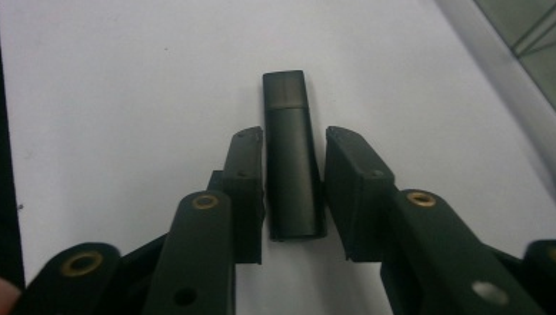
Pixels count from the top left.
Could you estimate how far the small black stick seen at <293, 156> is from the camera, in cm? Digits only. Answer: 9.7
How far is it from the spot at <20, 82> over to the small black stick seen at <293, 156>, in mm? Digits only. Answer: 122
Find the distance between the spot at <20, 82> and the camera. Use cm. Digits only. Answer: 12.9
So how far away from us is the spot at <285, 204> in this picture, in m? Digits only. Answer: 0.093
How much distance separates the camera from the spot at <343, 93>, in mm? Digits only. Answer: 121
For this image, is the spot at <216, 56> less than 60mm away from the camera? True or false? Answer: false
